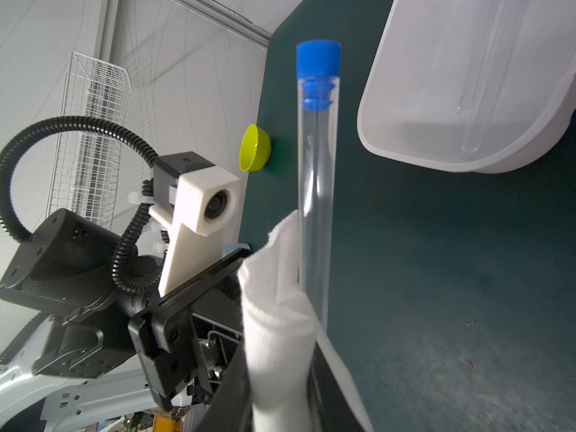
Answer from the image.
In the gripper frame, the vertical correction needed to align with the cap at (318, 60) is ninety-three millimetres up.
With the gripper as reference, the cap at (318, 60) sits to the right.
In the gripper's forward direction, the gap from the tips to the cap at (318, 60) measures twenty-two millimetres.
